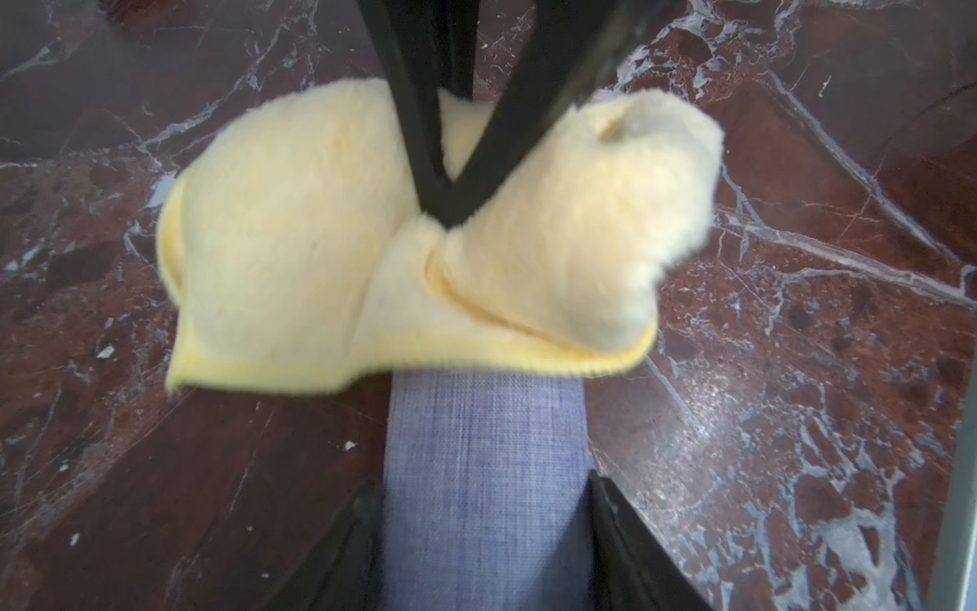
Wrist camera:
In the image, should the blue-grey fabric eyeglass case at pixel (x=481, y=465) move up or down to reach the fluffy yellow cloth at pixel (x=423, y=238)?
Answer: Up
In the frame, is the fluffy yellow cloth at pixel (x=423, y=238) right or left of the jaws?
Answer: Left
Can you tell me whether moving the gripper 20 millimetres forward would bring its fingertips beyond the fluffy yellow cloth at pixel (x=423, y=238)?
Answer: No
